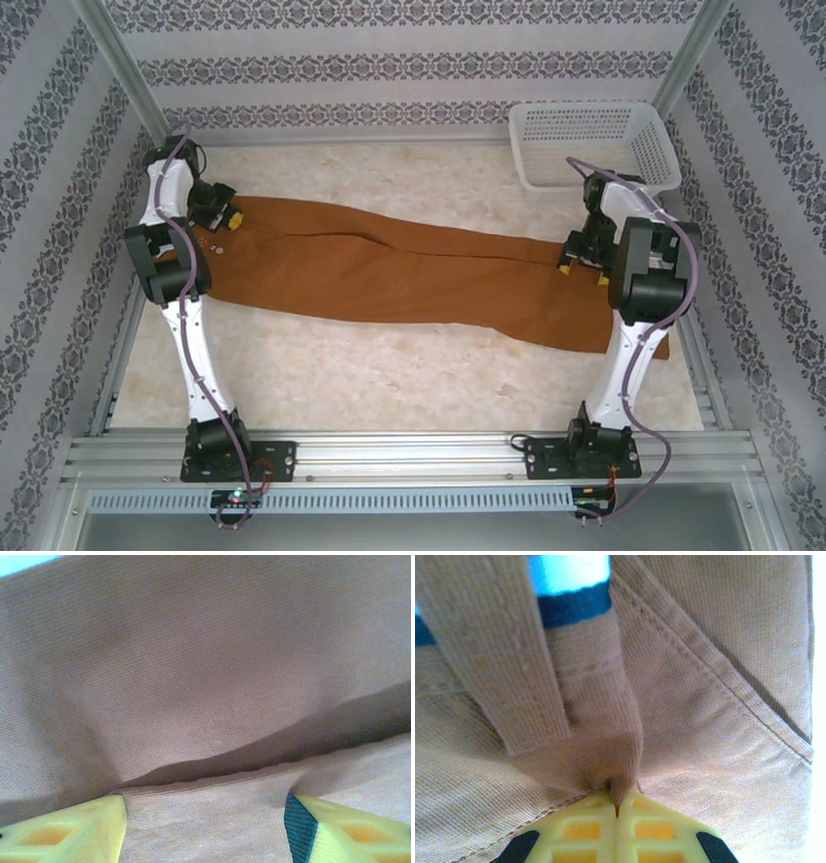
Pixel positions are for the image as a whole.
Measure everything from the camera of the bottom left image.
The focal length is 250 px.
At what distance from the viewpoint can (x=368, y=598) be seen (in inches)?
2.65

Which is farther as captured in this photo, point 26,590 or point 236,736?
point 236,736

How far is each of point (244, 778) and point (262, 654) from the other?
0.142 ft

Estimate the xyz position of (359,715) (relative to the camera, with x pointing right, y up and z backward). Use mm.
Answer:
(54, -1, -87)

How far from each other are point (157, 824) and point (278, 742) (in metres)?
0.056

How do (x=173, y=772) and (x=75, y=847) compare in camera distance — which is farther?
(x=173, y=772)

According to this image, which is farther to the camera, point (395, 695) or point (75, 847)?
point (395, 695)

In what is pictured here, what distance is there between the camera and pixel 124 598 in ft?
0.202

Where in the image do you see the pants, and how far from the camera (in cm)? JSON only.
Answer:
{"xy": [205, 670], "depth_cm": 7.3}

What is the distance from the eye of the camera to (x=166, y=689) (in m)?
0.075

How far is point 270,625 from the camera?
2.68 inches

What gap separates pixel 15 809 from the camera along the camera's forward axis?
0.305 feet

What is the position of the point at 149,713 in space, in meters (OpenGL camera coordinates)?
(-0.017, 0.000, -0.078)

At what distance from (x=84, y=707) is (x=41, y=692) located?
12mm

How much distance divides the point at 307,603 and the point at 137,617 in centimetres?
4.4

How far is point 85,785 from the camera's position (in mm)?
90

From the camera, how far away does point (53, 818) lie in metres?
0.073

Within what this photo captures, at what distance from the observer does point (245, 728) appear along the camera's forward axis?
0.279 feet
